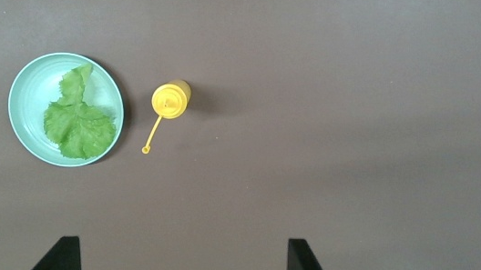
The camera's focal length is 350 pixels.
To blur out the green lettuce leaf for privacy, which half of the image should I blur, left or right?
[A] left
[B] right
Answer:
A
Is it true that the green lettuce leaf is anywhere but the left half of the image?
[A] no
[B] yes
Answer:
A
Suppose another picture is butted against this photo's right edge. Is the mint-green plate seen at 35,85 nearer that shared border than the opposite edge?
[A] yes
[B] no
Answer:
B
